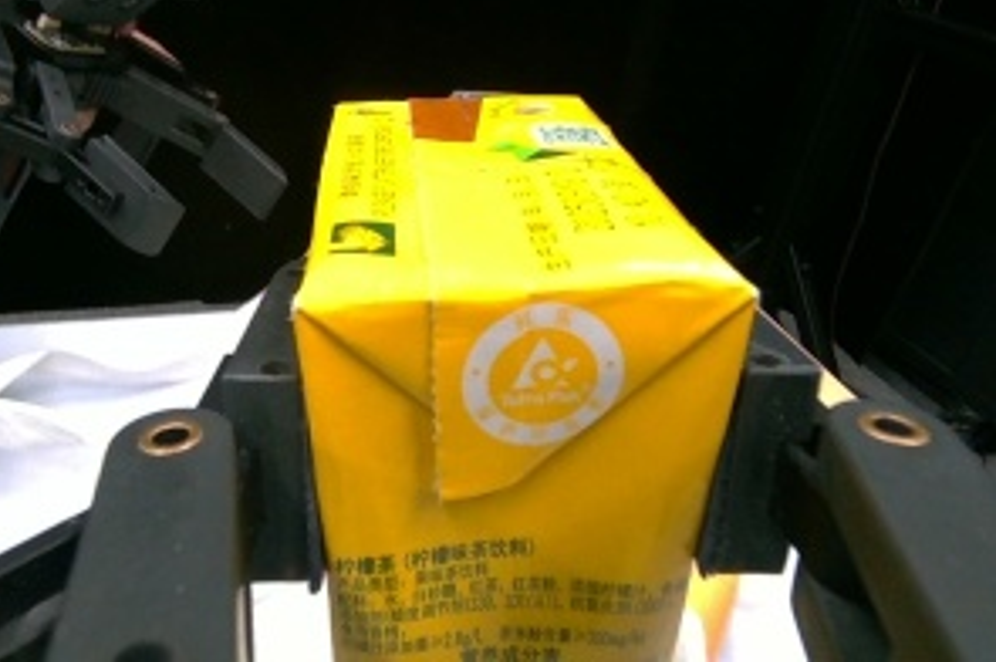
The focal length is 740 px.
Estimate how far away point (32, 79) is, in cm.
26.0
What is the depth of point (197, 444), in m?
0.065
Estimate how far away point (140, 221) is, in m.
0.254
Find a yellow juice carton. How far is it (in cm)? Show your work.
Position in the image: (525, 312)
Edge pixels: (305, 378), (737, 378)
Apparent size = 737 - 305 = 432 px
Actual size ≈ 4.1 cm
Depth = focal length × actual size / apparent size = 740 × 4.1 / 432 = 7.0 cm
